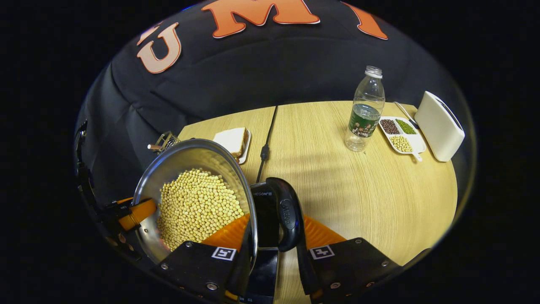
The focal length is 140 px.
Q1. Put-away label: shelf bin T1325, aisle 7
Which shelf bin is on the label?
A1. Shelf bin T1325

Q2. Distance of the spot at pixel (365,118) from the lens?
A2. Relative to the camera, the spot at pixel (365,118) sits at a depth of 17.2 centimetres.

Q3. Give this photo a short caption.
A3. Robot gripper at a wooden tabletop

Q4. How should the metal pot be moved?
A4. Grip it firmly by its handle and keep it level so nothing spills out.

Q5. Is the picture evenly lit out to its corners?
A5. No, the scene is lit in the middle, but the corners are black outside the round fisheye view.

